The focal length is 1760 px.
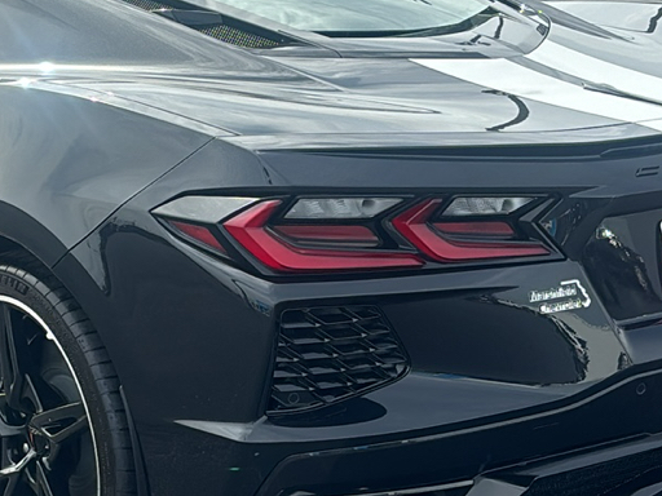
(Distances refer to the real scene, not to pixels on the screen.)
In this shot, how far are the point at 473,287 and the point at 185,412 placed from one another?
1.77 feet

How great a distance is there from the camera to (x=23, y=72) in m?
3.59

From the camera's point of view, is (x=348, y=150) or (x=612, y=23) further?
(x=612, y=23)

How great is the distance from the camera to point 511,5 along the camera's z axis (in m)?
4.49

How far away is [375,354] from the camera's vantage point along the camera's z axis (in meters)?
2.97

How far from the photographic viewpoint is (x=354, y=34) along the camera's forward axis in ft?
12.6

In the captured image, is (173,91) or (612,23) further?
(612,23)

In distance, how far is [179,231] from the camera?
3.00 m

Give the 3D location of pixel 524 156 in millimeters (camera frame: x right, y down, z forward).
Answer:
(323, -153, 3025)

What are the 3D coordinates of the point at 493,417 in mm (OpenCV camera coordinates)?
(270, 286, 2991)

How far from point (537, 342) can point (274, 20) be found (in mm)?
1133

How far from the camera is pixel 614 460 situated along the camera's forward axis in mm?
3133

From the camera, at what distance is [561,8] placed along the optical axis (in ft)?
15.5

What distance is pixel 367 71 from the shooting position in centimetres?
350

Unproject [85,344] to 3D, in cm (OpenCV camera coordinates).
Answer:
(-45, 18, 317)

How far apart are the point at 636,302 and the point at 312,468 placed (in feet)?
2.11

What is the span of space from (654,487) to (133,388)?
967 millimetres

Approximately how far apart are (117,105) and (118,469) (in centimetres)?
68

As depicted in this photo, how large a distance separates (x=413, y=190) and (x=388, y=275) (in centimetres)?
15

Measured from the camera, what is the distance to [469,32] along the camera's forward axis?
4.00 meters
